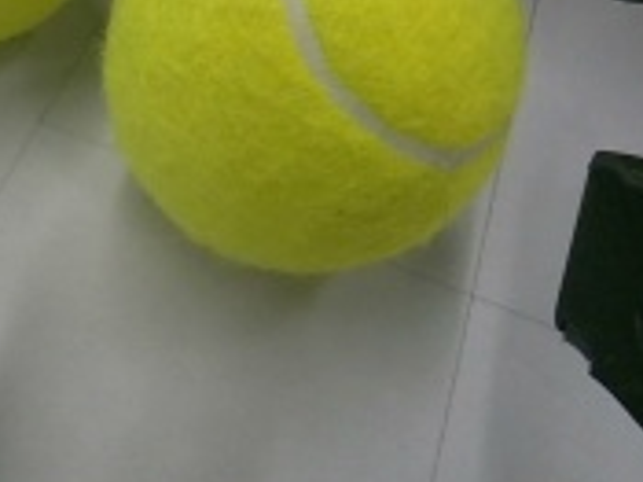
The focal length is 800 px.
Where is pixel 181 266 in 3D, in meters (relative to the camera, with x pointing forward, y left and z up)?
(0.148, 0.027, -0.005)

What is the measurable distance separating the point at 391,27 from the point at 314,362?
65 millimetres

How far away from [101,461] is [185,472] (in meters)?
0.014

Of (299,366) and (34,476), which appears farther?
(299,366)

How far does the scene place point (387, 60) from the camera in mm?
107

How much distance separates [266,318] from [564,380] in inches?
2.30

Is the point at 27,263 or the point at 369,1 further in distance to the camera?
the point at 27,263

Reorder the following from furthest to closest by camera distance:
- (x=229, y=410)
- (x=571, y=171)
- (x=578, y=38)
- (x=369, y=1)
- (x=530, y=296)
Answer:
(x=578, y=38) → (x=571, y=171) → (x=530, y=296) → (x=229, y=410) → (x=369, y=1)

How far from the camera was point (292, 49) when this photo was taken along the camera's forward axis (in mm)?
105

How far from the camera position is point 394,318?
15.7 centimetres

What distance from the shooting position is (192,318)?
0.472ft

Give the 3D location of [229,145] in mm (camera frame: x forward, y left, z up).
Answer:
(110, 13, 13)

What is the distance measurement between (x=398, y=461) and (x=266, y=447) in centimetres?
2.4

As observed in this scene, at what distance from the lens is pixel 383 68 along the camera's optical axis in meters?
0.107

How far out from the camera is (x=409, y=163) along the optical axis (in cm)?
11.3

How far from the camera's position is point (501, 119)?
0.396 ft

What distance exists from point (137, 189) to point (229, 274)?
25mm

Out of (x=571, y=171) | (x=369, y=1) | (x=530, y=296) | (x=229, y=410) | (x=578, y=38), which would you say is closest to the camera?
(x=369, y=1)

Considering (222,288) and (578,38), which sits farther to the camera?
(578,38)

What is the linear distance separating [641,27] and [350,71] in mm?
141

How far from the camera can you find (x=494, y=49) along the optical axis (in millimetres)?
116

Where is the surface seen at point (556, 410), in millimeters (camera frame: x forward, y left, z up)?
(158, -43, -32)

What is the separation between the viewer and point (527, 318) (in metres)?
0.166
